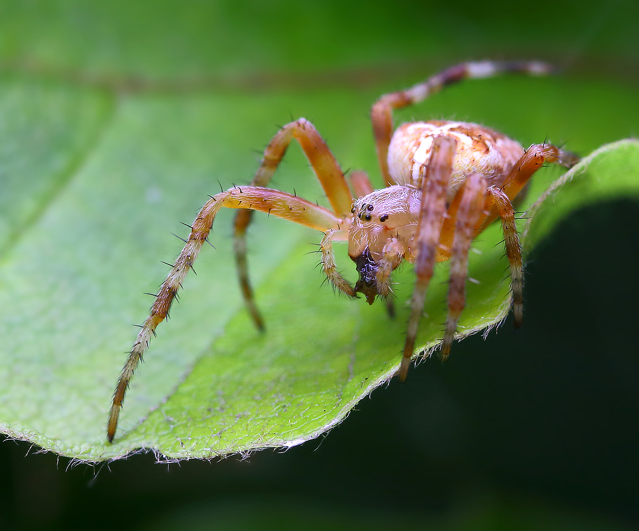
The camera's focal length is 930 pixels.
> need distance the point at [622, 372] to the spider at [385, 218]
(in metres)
0.013 metres
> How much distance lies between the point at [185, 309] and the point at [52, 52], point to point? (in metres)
0.018 metres
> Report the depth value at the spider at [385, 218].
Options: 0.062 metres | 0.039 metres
0.039 metres
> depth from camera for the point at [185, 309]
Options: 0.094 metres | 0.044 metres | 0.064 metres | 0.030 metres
0.044 metres
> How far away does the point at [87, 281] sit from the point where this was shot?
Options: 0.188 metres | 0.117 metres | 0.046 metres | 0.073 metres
0.046 metres
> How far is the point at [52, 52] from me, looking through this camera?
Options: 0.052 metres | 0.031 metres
0.052 metres
